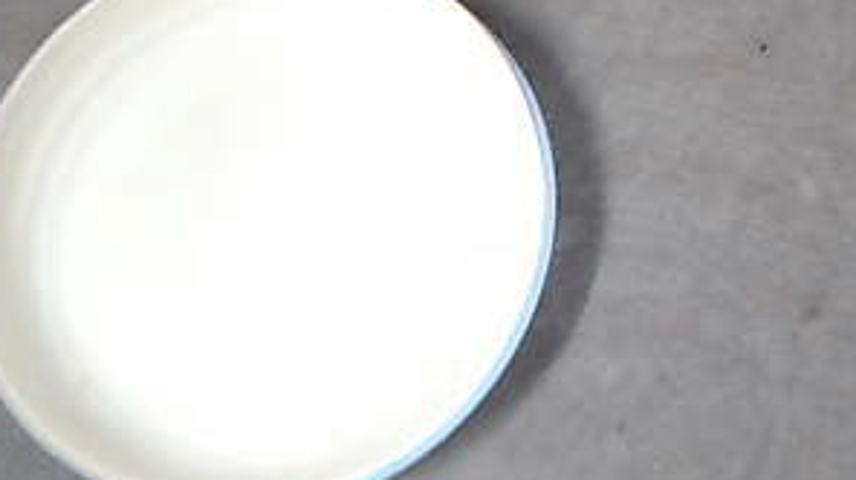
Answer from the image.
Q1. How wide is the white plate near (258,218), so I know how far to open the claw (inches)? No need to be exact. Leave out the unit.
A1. 8

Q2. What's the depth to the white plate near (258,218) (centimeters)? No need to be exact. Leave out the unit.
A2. 46

